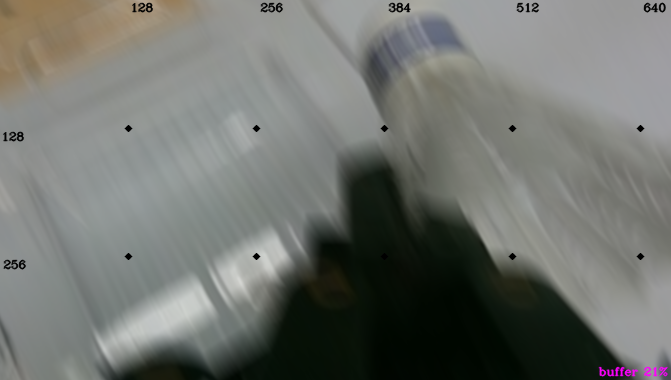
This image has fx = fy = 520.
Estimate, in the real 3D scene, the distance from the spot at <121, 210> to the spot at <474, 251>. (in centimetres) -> Roughly 22.7 centimetres
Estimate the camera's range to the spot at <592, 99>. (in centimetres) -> Roughly 29.4 centimetres
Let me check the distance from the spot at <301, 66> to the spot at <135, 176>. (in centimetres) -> Roughly 11.2 centimetres
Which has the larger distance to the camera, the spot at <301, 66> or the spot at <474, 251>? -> The spot at <301, 66>
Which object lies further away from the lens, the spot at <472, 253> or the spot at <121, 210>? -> The spot at <121, 210>
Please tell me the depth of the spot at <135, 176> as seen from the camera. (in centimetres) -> Roughly 27.6 centimetres
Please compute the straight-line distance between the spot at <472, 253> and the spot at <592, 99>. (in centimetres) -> Roughly 25.3 centimetres
